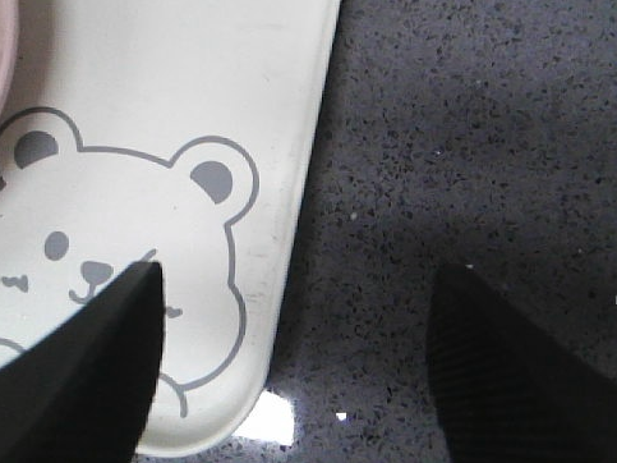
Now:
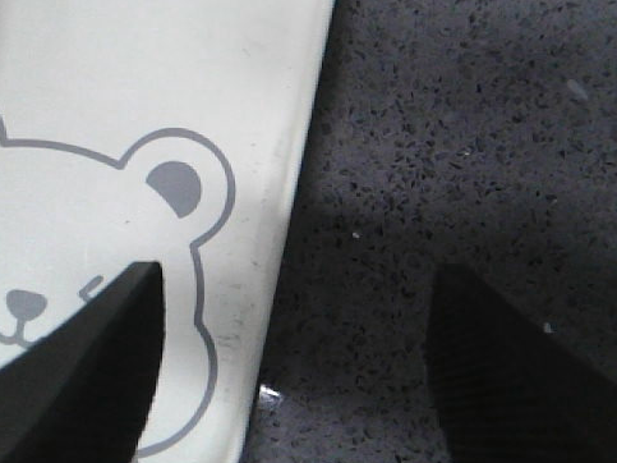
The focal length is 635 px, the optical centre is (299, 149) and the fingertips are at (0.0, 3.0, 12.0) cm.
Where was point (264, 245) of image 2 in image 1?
[282, 223]
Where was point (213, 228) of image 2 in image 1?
[242, 211]
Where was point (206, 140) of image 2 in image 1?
[236, 144]
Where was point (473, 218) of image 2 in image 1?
[444, 202]
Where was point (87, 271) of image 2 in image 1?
[144, 246]
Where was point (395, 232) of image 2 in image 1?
[383, 213]
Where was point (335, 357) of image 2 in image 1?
[338, 311]
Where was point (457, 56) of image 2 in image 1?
[429, 79]
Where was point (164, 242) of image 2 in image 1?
[203, 223]
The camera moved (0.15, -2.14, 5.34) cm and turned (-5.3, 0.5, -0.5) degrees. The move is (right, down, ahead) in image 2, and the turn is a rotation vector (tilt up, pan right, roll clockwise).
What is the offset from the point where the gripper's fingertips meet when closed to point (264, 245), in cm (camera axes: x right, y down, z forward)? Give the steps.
Match in image 1: (282, 223)
Lens distortion: small
With the camera's turn undone = (282, 223) rotated by (5.3, -0.5, 0.5) degrees = (276, 164)
Disparity in y = 164 - 245 = -81 px
Pixels from centre = 164 - 149 = 15 px
Depth = (focal length * move down - pixels from centre * move ahead) / disparity = (635 * (-2.14) - 15 * 5.34) / (-81) = (-1358.9 - 80.1) / (-81) = -1439 / (-81) = 17.8 cm
Right of the camera = (x - centre x) * depth / focal length = (264 - 299) * 17.8 / 635 = -1.0 cm
Down from the camera = (y - centre y) * depth / focal length = (245 - 149) * 17.8 / 635 = 2.7 cm
Offset = (right, down, depth) - fingertips = (-1.0, 2.7, 17.8) - (0.0, 3.0, 12.0) = (-1.0, -0.3, 5.8) cm
Between the fingers? no
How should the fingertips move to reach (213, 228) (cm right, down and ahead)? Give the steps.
Match in image 1: (242, 211)
Lens distortion: small
With the camera's turn undone = (242, 211) rotated by (5.3, -0.5, 0.5) degrees = (236, 152)
Disparity in y = 152 - 228 = -76 px
Pixels from centre = 152 - 149 = 3 px
Depth = (focal length * move down - pixels from centre * move ahead) / disparity = (635 * (-2.14) - 3 * 5.34) / (-76) = (-1358.9 - 16.02) / (-76) = -1374.92 / (-76) = 18.1 cm
Right of the camera = (x - centre x) * depth / focal length = (213 - 299) * 18.1 / 635 = -2.5 cm
Down from the camera = (y - centre y) * depth / focal length = (228 - 149) * 18.1 / 635 = 2.3 cm
Offset = (right, down, depth) - fingertips = (-2.5, 2.3, 18.1) - (0.0, 3.0, 12.0) = (-2.5, -0.7, 6.1) cm
Between the fingers? no
